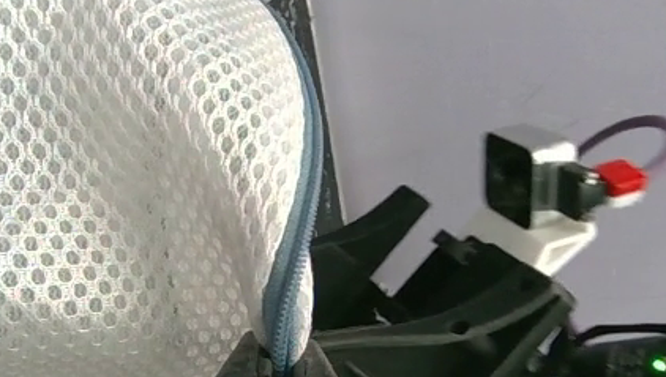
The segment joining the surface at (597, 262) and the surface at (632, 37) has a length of 21 cm.
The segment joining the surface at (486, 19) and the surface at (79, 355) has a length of 60 cm.
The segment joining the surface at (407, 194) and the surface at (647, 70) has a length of 37 cm.
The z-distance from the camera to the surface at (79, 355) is 14 cm.
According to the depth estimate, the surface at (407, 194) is 36 cm from the camera.
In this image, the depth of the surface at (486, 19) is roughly 68 cm.
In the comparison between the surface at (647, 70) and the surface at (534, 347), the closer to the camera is the surface at (534, 347).
